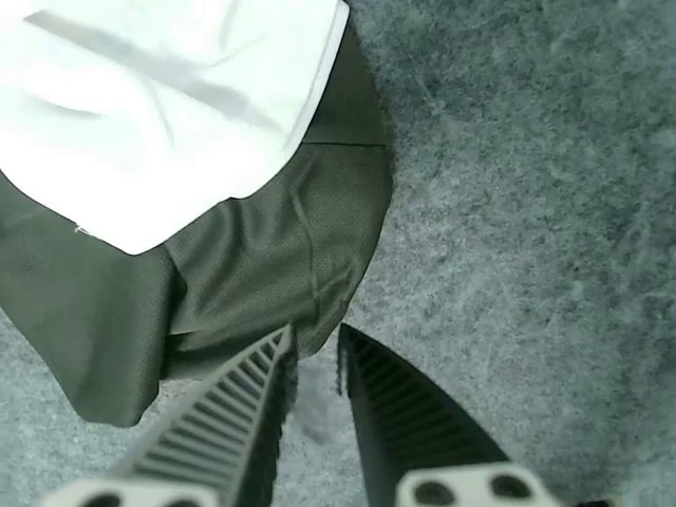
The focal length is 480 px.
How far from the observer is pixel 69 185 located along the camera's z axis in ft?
0.505

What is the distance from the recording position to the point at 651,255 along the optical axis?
0.205 metres

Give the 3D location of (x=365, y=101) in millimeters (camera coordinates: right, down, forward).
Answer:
(11, -56, 175)

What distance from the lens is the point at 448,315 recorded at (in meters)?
0.215

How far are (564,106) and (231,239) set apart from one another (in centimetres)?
13.7

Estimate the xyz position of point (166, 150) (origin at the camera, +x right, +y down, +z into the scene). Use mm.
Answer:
(-53, -33, 149)

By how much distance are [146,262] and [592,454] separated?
0.741ft

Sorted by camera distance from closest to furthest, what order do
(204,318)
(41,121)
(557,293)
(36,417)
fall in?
1. (41,121)
2. (204,318)
3. (557,293)
4. (36,417)

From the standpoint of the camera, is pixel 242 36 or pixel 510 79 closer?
pixel 242 36

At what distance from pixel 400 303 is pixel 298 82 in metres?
0.104

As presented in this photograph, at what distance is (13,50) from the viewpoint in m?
0.140

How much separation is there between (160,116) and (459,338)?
0.506 feet

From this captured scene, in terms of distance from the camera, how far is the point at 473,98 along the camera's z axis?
0.184 meters

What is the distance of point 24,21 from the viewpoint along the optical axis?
13.8 centimetres

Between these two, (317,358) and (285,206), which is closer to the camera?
(285,206)

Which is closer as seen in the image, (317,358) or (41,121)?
(41,121)

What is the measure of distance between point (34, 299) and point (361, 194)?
0.144 meters

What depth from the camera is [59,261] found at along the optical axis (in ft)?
0.627

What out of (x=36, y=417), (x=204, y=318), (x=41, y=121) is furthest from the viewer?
(x=36, y=417)

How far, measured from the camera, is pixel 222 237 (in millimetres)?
171

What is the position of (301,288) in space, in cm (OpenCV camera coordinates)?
(-1.3, 1.3, 18.2)

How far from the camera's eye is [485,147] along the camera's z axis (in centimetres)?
19.0

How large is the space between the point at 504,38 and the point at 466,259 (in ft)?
0.286
